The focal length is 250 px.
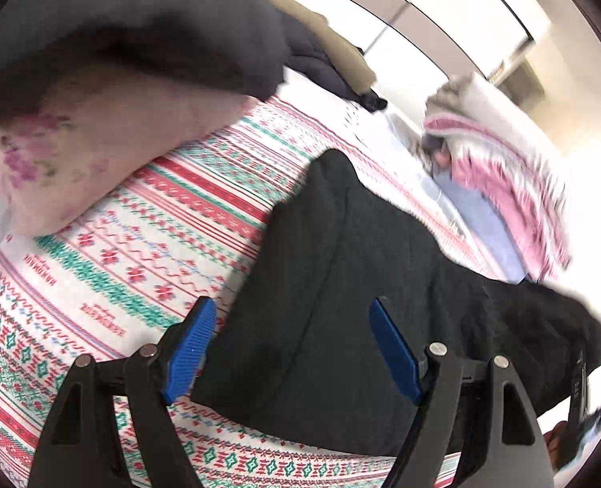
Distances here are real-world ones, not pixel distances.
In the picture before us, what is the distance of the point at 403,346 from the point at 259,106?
43.1 centimetres

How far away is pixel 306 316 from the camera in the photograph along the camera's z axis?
8.04 inches

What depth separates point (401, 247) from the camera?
0.332m

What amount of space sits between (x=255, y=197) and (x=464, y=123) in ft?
2.070

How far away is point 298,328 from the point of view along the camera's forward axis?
195mm

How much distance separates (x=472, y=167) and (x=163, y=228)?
2.334ft

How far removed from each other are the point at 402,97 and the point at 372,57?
0.378 meters

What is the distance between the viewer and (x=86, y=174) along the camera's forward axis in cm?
10.7

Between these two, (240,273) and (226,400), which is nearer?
(226,400)

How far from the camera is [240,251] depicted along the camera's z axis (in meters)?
0.234

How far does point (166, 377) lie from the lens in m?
0.061

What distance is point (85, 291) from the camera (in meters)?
0.133

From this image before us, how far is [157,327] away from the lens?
0.160 metres

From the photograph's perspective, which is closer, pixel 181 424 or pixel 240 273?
pixel 181 424

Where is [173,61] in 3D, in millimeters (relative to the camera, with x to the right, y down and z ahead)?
(-81, -118, 111)

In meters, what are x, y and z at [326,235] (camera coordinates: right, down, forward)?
(0.028, -0.009, 0.263)

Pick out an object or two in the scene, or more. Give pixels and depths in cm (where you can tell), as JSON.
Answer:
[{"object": "dark grey cloth", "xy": [140, 38]}, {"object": "pink floral pillow", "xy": [100, 145], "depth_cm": 10.7}, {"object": "large black garment", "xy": [341, 285], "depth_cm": 23.8}, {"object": "patterned bed sheet", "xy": [140, 234], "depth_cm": 18.5}]

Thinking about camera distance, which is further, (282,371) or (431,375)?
(282,371)
